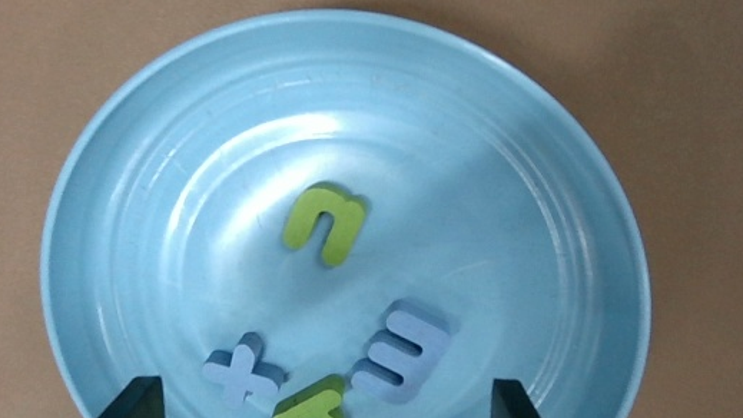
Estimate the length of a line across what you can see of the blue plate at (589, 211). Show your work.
Real span ≈ 19.4 cm
Edges: (40, 274), (647, 274)
Span in the image = 647 − 40 = 607 px
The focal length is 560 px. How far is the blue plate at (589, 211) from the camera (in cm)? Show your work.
Distance = focal length × real span ÷ span in the image = 560 × 19.4 ÷ 607 = 17.9 cm
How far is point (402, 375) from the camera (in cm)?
20.1
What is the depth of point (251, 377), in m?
0.206
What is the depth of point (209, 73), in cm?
17.3
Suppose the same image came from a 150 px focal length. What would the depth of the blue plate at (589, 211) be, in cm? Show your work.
Distance = focal length × real span ÷ span in the image = 150 × 19.4 ÷ 607 = 4.8 cm
